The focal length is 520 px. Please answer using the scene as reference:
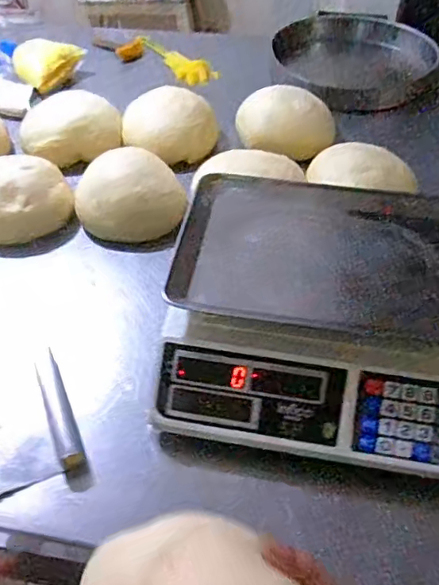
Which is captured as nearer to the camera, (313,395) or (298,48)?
(313,395)

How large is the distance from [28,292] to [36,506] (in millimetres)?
299

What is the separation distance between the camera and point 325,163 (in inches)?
32.09

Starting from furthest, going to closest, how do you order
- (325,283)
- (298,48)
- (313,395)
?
1. (298,48)
2. (325,283)
3. (313,395)

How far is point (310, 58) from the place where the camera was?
116.7 cm

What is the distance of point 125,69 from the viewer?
1113 millimetres

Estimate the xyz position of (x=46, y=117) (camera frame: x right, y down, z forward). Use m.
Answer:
(-0.273, -0.271, 0.828)

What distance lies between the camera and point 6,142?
34.71 inches

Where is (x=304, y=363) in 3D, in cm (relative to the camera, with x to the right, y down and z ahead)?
(8.2, 7.2, 50.8)

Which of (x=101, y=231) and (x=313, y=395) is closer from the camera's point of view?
(x=313, y=395)

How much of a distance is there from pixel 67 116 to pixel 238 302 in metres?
0.484

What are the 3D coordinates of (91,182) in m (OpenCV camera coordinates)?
(-0.175, -0.147, 0.713)

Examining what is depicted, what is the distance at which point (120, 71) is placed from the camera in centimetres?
111.2

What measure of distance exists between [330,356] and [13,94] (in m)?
0.829

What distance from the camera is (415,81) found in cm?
107.6

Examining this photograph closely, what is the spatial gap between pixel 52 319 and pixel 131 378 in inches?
5.95

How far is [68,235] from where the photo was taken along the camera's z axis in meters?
0.743

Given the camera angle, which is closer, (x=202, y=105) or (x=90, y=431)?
(x=90, y=431)

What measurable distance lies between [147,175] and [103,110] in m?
0.188

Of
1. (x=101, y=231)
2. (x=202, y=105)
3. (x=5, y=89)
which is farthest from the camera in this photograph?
(x=5, y=89)

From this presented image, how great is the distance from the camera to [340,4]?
2103mm

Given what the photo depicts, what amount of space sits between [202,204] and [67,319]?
222 millimetres

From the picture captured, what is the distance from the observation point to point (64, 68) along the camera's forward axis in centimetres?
105.9
